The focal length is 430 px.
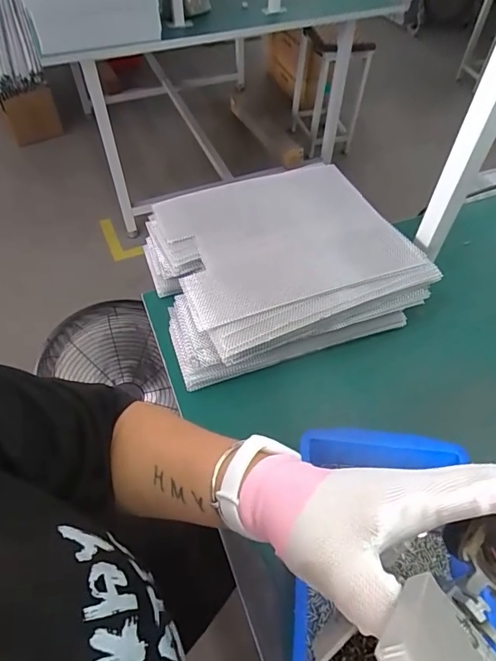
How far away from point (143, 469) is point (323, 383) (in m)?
0.370

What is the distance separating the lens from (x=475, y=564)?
0.741 feet

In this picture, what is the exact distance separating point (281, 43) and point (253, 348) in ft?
7.459

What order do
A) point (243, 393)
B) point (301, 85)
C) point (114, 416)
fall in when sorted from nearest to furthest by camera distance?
point (114, 416) → point (243, 393) → point (301, 85)

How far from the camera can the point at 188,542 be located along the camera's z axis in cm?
69.9

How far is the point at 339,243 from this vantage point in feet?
2.149

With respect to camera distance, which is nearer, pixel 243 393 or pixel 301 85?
pixel 243 393

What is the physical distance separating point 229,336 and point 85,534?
0.305 metres

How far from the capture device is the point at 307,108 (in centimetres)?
209.7

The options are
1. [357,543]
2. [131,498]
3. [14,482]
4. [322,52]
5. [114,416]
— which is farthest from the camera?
[322,52]

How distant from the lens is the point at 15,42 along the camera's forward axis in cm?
173.2

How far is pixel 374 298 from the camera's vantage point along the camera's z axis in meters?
0.577

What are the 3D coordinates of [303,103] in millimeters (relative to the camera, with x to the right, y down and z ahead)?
(271, -1104, 2105)

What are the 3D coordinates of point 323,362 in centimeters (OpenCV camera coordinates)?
(11.1, 4.7, 63.4)

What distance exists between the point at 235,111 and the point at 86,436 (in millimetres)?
2417

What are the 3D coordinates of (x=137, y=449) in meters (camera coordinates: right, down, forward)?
(-0.089, 0.096, 0.347)

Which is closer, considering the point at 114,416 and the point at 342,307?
the point at 114,416

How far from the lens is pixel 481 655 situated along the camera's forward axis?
0.187 meters

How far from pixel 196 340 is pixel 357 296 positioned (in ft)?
0.723

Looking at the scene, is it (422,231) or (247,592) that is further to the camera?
(422,231)

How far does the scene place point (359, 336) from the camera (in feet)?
2.049

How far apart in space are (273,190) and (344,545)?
1.897 ft

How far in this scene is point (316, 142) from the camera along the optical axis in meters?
2.033
